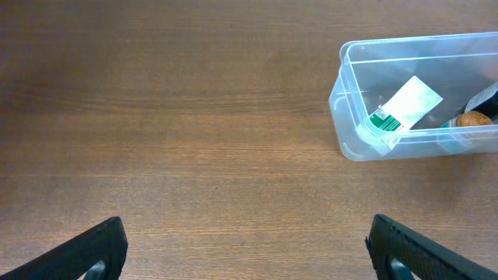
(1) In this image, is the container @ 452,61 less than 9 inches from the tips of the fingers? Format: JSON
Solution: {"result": false}
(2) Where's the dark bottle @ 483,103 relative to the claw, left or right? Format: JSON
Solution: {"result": "right"}
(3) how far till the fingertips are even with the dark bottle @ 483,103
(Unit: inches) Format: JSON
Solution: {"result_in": 10.1}
